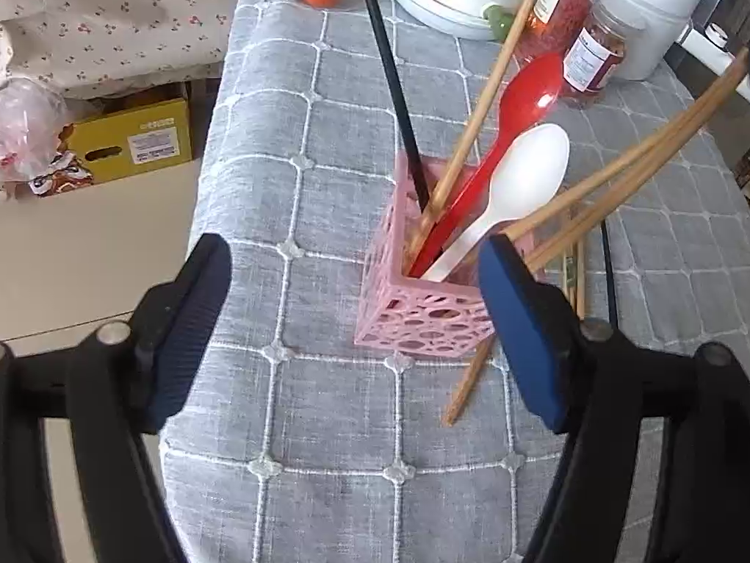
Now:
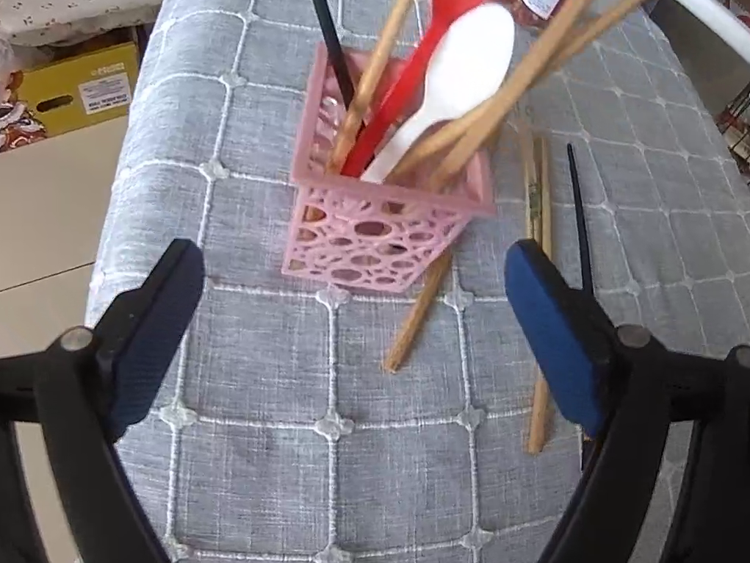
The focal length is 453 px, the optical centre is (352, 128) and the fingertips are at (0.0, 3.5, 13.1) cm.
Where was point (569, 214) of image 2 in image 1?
[600, 281]
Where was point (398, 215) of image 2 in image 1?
[467, 304]
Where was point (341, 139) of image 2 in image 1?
[416, 236]
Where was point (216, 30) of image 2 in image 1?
[282, 110]
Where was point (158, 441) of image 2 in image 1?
[246, 489]
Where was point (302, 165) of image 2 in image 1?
[395, 274]
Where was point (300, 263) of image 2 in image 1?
[373, 336]
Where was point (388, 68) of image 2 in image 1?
[460, 175]
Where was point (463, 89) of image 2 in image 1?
[524, 195]
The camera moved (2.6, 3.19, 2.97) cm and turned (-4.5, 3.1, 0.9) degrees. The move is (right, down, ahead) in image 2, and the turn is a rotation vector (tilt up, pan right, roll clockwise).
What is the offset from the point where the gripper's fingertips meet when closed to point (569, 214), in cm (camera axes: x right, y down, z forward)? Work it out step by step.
Match in image 1: (600, 281)
Lens distortion: too large to triangulate
Depth by eye ~ 29.4 cm
Right of the camera ~ 15.5 cm
Down from the camera ~ 6.2 cm
Offset = (right, down, depth) - fingertips = (15.5, 6.2, 29.4) - (0.0, 3.5, 13.1) = (15.5, 2.7, 16.3) cm
Between the fingers? no
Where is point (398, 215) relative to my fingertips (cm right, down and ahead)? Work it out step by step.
Match in image 1: (467, 304)
Lens distortion: too large to triangulate
Depth by eye ~ 17.2 cm
Right of the camera = (x - centre x) * depth / focal length = (398 - 352) * 17.2 / 453 = 1.7 cm
Down from the camera = (y - centre y) * depth / focal length = (215 - 128) * 17.2 / 453 = 3.3 cm
Offset = (right, down, depth) - fingertips = (1.7, 3.3, 17.2) - (0.0, 3.5, 13.1) = (1.7, -0.2, 4.1) cm
Between the fingers? no
